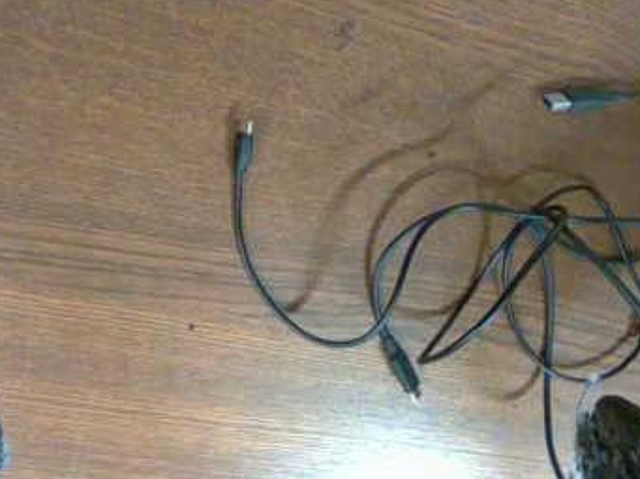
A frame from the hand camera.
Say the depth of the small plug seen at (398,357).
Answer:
14.2 inches
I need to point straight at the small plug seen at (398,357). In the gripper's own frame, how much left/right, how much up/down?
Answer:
Right: 2.2 inches; down: 6.5 inches
